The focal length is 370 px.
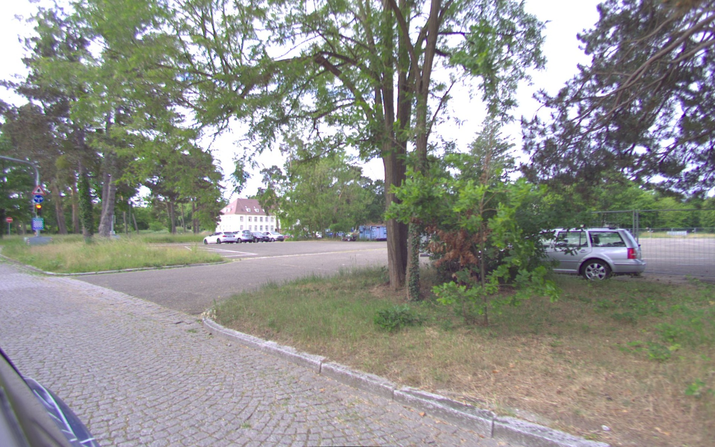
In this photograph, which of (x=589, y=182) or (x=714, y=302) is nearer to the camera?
(x=714, y=302)

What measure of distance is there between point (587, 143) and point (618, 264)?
13.0ft

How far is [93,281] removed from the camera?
468 inches

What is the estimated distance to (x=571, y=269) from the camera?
389 inches

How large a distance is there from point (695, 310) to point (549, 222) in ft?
7.56

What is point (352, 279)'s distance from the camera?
964cm

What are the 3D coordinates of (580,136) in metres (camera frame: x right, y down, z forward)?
(4.81, -1.76, 7.81)

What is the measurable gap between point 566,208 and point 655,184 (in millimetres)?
5611

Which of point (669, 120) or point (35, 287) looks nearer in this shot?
point (669, 120)

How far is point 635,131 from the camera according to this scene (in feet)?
23.5

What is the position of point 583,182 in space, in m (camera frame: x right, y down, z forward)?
(5.29, -0.89, 8.50)

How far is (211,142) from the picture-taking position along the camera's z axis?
24.8 ft

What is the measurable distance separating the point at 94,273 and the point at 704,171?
19889mm

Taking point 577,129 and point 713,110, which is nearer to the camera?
point 577,129

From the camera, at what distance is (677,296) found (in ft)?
24.0

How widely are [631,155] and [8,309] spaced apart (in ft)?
43.2

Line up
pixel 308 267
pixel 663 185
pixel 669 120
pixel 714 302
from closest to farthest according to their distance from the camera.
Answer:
pixel 714 302 → pixel 669 120 → pixel 663 185 → pixel 308 267

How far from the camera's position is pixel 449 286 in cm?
844

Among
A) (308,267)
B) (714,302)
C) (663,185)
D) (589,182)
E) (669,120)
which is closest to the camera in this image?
(714,302)

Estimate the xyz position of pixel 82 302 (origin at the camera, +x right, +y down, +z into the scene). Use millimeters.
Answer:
(-6027, 1744, 8294)

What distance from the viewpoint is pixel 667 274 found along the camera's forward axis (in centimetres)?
1165

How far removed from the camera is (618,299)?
277 inches

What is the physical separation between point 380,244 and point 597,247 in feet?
93.3
